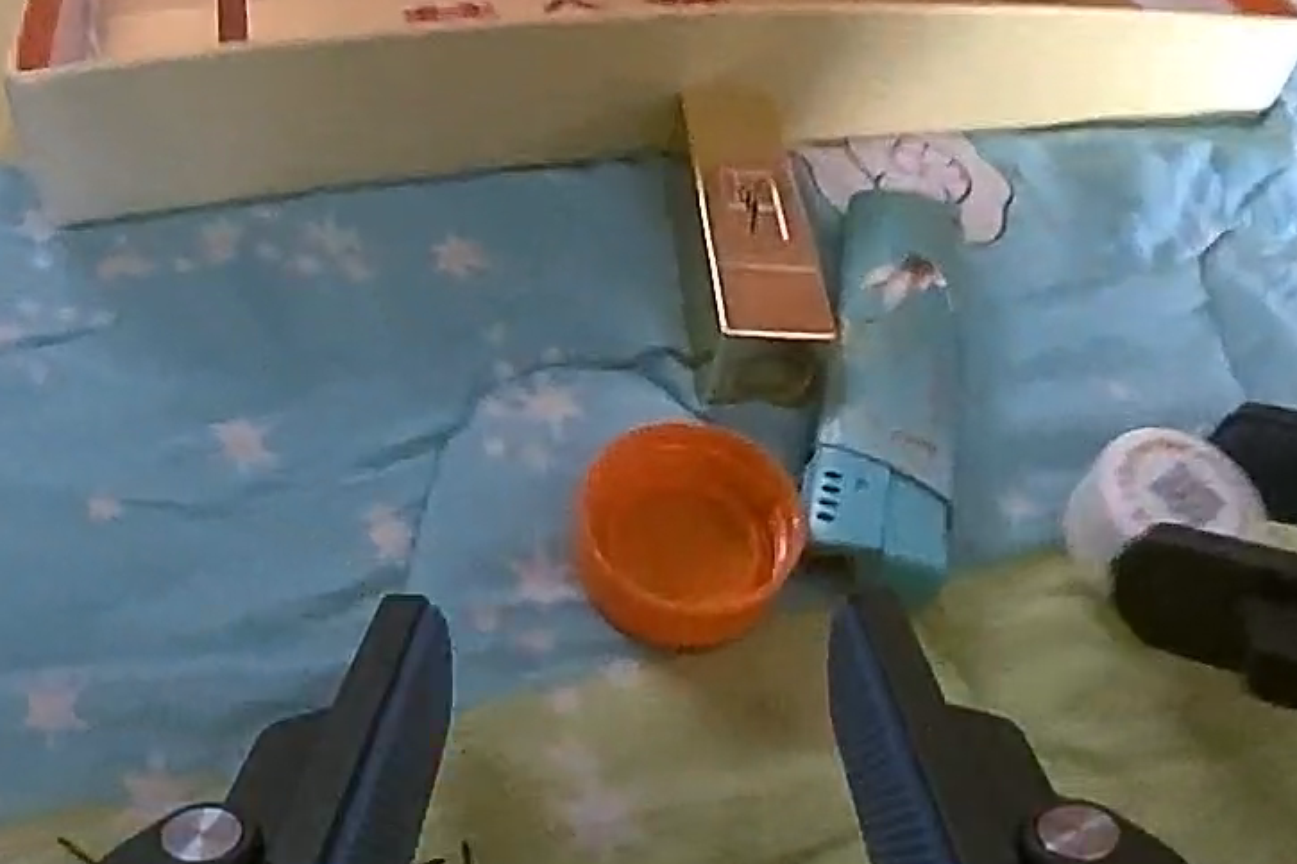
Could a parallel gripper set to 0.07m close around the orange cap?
yep
